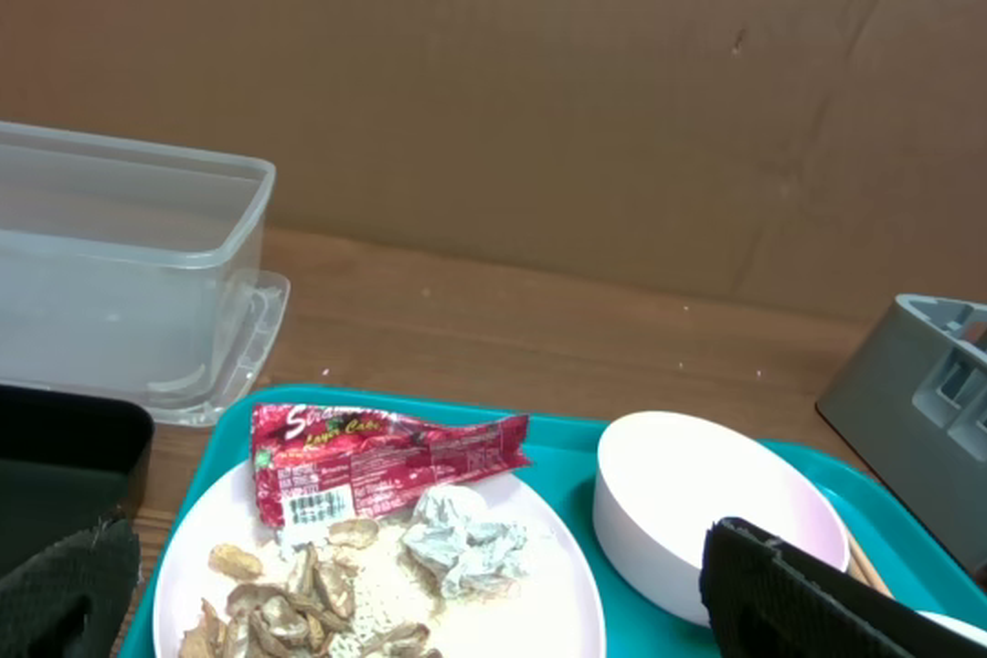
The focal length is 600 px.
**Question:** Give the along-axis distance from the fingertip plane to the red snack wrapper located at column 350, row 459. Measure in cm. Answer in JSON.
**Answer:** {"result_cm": 15.7}

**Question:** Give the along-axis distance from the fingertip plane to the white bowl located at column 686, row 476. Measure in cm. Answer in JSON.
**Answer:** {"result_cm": 20.6}

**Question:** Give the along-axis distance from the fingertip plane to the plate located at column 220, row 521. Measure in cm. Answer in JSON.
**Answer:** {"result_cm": 13.5}

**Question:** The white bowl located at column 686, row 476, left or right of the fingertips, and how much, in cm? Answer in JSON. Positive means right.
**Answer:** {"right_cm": 15.7}

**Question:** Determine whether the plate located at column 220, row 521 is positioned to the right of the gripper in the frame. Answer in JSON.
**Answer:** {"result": false}

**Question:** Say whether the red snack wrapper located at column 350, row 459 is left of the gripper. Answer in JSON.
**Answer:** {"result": true}

